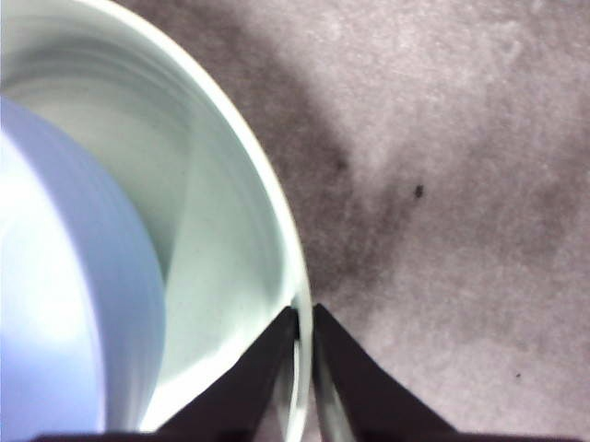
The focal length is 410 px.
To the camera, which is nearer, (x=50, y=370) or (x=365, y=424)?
(x=365, y=424)

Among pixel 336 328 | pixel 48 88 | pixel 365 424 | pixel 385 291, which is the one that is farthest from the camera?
pixel 48 88

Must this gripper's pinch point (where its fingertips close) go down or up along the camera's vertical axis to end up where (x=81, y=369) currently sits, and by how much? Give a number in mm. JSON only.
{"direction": "down", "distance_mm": 28}

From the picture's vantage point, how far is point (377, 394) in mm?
75

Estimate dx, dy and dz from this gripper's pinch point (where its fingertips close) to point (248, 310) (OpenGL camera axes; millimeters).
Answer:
(-19, -2, -19)

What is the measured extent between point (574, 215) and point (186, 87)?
0.380 ft

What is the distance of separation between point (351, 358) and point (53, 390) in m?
0.13

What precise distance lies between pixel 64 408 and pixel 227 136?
0.12 meters

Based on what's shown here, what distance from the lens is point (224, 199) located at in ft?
0.46

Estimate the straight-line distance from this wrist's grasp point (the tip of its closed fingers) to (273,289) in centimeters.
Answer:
1.8

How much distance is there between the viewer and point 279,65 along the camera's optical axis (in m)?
0.13

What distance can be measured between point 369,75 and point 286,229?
5.1 cm

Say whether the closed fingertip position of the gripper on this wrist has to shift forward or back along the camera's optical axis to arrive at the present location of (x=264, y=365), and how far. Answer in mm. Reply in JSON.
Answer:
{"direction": "back", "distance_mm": 37}

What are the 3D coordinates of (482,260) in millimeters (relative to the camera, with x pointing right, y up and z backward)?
(52, -12, -119)

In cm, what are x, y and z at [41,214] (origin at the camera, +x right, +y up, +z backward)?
(-9.8, 0.2, -15.7)

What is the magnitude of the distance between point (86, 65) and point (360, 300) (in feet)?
0.39

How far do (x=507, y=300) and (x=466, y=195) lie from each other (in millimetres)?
32

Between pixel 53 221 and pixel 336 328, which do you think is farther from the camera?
pixel 53 221

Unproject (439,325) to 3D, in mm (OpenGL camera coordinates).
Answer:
(41, -32, -125)

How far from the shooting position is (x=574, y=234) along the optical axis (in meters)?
0.11

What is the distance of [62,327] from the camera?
16.4cm

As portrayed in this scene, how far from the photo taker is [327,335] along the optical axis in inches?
3.95

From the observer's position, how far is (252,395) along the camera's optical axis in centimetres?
7.6

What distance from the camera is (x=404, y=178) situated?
0.401 ft

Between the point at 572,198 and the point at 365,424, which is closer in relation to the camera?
the point at 365,424

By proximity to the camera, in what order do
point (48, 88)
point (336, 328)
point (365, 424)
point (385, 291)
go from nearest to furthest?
point (365, 424) < point (336, 328) < point (385, 291) < point (48, 88)

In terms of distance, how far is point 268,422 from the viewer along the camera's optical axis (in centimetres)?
7.9
